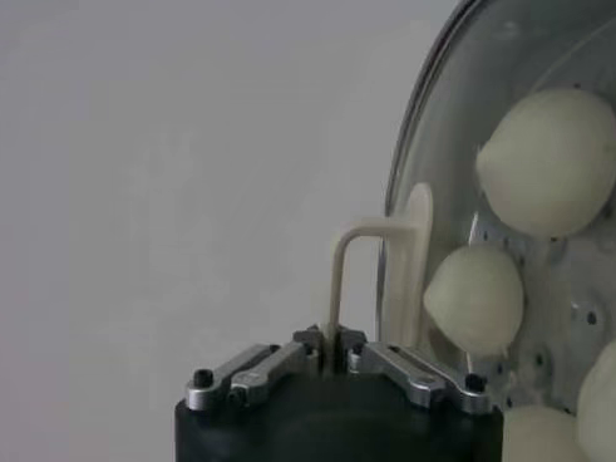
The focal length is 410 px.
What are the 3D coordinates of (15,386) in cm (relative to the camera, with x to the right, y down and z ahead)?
(-35.7, 18.9, 50.1)

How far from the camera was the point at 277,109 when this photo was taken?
18.44 inches

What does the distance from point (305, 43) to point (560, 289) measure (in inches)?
14.29

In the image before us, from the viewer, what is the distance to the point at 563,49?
239mm

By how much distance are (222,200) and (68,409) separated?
0.327 m

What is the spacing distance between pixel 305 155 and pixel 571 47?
0.295m

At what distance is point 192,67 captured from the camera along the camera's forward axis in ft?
1.486

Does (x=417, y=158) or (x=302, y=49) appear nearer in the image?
(x=417, y=158)

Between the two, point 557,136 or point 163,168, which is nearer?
point 557,136

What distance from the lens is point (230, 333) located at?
0.511 m

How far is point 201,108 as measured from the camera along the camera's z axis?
0.460 meters

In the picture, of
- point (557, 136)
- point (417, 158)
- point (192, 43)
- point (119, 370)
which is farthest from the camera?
point (119, 370)

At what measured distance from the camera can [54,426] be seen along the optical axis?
0.512m

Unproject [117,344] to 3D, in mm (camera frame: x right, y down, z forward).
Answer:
(-232, 138, 502)

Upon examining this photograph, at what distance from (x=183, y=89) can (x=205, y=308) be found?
0.254 m

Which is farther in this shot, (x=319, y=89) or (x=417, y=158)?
(x=319, y=89)

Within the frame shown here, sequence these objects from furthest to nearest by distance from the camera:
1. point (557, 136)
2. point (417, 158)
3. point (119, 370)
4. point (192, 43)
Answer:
1. point (119, 370)
2. point (192, 43)
3. point (417, 158)
4. point (557, 136)

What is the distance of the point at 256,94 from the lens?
0.464 m

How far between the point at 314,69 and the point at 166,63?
0.163m

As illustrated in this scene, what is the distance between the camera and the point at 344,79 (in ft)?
1.541

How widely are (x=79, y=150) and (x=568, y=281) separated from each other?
47.7 cm

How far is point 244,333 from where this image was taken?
0.512 m

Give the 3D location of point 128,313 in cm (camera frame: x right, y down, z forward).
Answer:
(-21.5, 9.9, 49.5)
